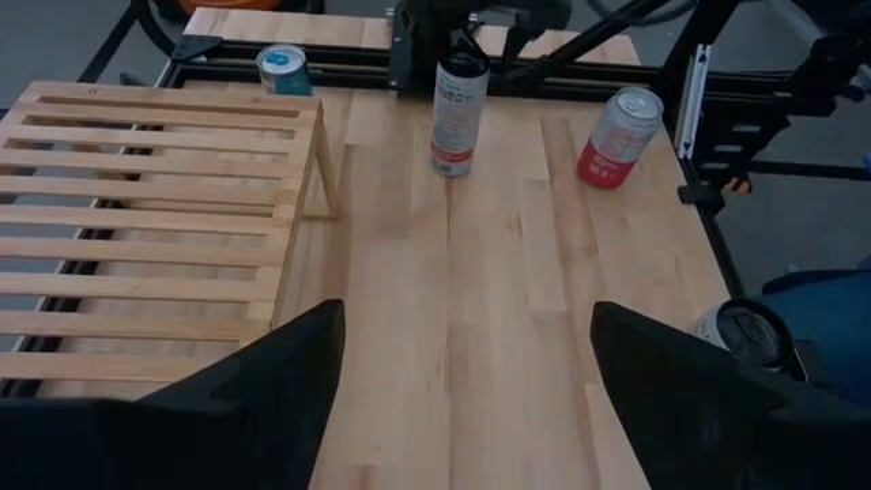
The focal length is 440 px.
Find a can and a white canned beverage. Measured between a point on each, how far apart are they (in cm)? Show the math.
Can: pixel (630, 121), depth ≈ 49.1 cm
White canned beverage: pixel (464, 67), depth ≈ 45.7 cm
Offset across the image ≈ 19.4 cm
Depth offset = 49.1 - 45.7 = 3.4 cm
Total distance = √(offset across the image² + depth offset²) = √(19.4² + 3.4²) = 19.7 cm
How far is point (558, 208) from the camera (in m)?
0.563
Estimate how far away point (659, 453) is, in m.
0.083
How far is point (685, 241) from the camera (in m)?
0.550
